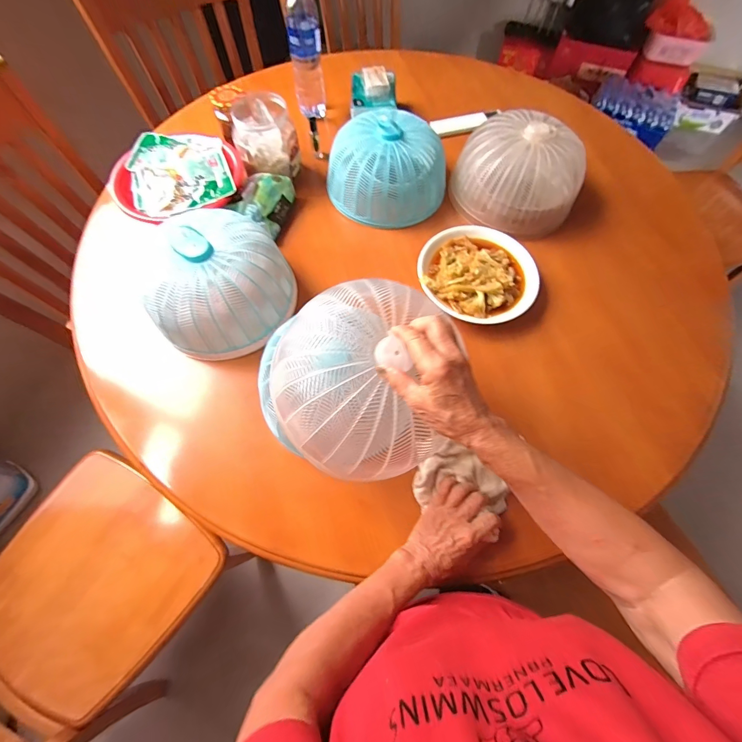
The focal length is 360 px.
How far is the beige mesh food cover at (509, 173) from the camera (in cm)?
68.0
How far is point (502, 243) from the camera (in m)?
0.614
